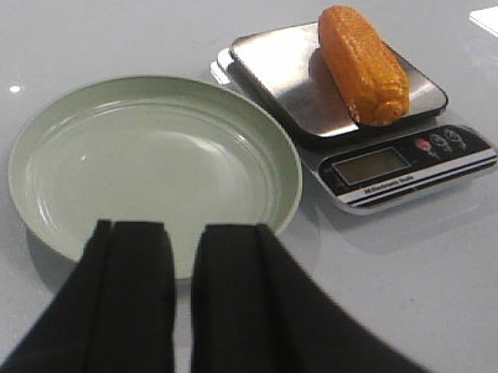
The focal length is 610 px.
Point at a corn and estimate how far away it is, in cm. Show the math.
Location: (371, 78)
Edge pixels: (334, 78), (389, 49)
Size in the image = sqrt((389 - 334)**2 + (78 - 49)**2) = 62 px
Actual size ~ 4.4 cm
Distance = focal length * actual size / size in the image = 610 * 4.4 / 62 = 43.3 cm
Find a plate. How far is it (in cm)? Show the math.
Location: (180, 153)
Edge pixels: (13, 148), (298, 199)
Size in the image = sqrt((298 - 13)**2 + (199 - 148)**2) = 290 px
Actual size ~ 19.3 cm
Distance = focal length * actual size / size in the image = 610 * 19.3 / 290 = 40.6 cm
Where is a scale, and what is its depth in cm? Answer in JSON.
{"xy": [373, 169], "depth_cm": 42.6}
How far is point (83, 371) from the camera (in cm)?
7.4
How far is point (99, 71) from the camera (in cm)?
54.4
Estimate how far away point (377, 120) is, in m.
0.425
